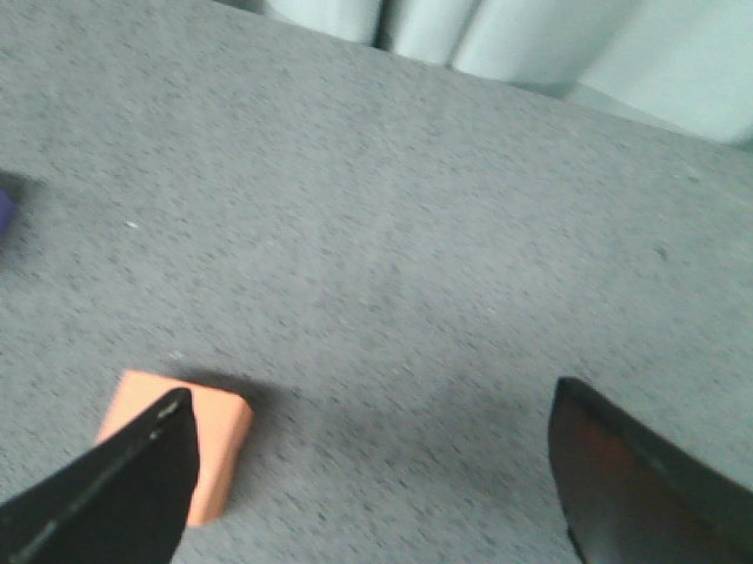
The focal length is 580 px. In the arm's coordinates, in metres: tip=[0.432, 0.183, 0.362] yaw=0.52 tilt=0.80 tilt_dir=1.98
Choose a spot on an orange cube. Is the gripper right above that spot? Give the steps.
Orange cube: at (224, 414)
Spot straight below the gripper: (342, 501)
Gap right in the picture ≈ -0.061 m
Gap up in the picture ≈ 0.036 m
Picture right, in the arm's axes = (cos(yaw), sin(yaw)) = (cos(0.52), sin(0.52)) = (0.868, 0.497)
Picture up, in the arm's axes = (-sin(yaw), cos(yaw)) = (-0.497, 0.868)
Move = gap right × picture right + gap up × picture up = -0.061 × (0.868, 0.497) + 0.036 × (-0.497, 0.868) = (-0.071, 0.001) m
Target = tip + move = (0.432, 0.183) + (-0.071, 0.001) = (0.361, 0.184) m
Distance to move = √((-0.071)² + 0.001²) = 0.071 m
Lined up (within 0.02 m)? 0.071 ≥ 0.02, so no
